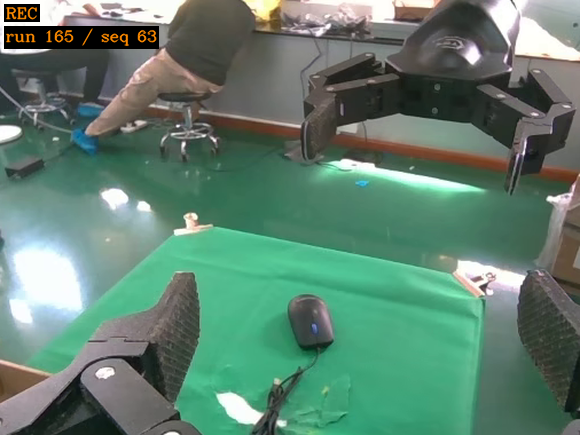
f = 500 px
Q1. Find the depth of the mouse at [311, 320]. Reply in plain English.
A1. 71.2 cm, roughly.

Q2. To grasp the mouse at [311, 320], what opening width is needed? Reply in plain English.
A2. It measures about 5.7 cm.

